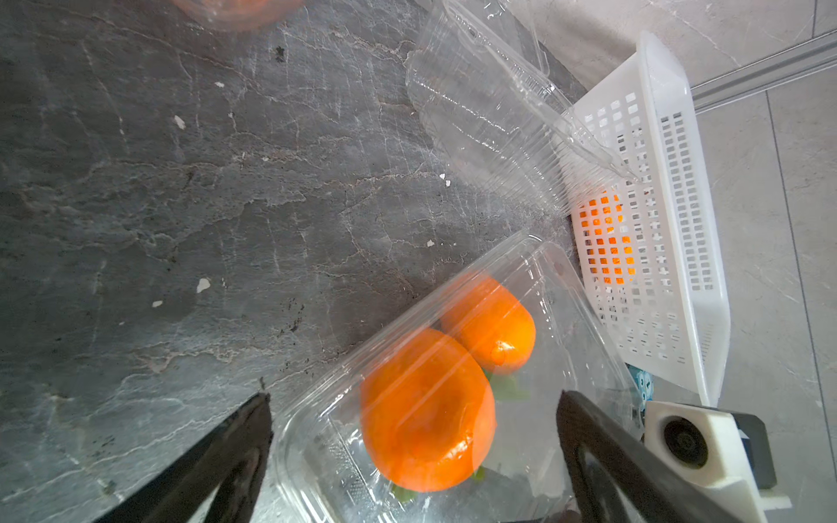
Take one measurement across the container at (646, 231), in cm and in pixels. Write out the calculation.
True size: about 29.3 cm
Edge pixels: (618, 67), (670, 380)
Size in the image = sqrt((670 - 618)^2 + (380 - 67)^2) = 317 px
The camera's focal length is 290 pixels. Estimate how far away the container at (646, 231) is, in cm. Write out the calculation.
Depth = focal length * true size / size in the image = 290 * 29.3 / 317 = 26.8 cm
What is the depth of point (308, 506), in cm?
14.7
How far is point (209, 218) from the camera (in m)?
0.13
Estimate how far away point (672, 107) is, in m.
0.42
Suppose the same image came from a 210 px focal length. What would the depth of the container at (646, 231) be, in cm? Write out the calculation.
Depth = focal length * true size / size in the image = 210 * 29.3 / 317 = 19.4 cm
